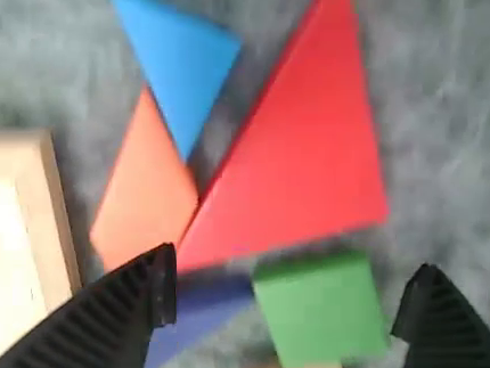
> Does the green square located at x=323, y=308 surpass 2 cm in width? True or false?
true
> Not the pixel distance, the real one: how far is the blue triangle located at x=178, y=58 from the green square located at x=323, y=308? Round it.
9 cm
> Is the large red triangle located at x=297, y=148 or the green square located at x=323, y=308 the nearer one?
the large red triangle
